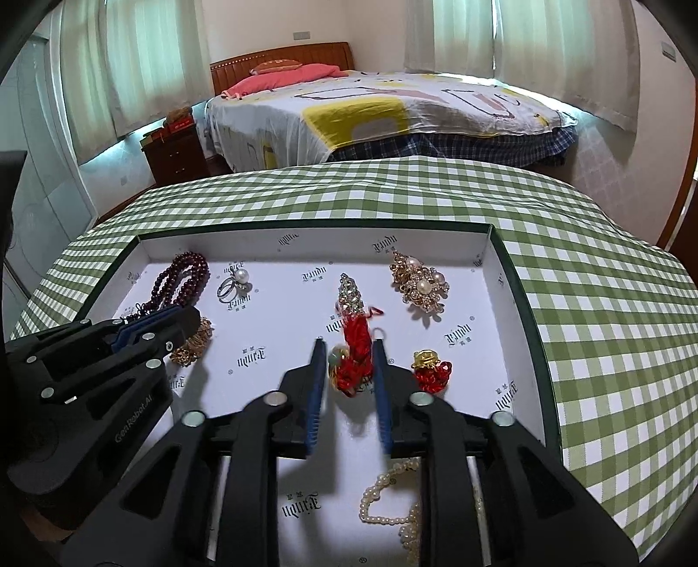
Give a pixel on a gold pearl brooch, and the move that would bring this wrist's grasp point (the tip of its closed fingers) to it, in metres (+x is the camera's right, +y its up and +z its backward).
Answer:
[421,284], offset (0.043, 0.035, -0.030)

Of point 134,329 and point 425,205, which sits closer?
point 134,329

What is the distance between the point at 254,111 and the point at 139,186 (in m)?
1.990

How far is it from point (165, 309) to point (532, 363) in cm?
20.3

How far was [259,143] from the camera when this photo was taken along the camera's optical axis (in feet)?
2.024

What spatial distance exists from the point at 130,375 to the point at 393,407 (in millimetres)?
94

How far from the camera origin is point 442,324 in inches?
6.08

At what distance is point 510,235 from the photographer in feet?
0.676

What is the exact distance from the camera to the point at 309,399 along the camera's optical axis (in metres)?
0.077

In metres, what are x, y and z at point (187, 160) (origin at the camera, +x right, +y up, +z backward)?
(-1.218, 0.914, -1.612)

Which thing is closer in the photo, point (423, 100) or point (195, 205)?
point (195, 205)

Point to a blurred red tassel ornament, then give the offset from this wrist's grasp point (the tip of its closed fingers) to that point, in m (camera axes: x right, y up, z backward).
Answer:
(356,353), offset (0.002, 0.006, 0.019)

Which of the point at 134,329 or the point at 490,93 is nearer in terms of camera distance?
the point at 134,329

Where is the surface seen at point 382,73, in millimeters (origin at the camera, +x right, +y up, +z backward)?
(271, 1686, -1697)

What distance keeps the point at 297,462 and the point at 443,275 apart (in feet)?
0.464

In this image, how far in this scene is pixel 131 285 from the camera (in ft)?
0.676

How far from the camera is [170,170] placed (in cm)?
157.6

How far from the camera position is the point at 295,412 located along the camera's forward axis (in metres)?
0.072

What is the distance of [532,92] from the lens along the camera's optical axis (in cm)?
90.8

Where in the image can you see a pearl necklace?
(388, 502)
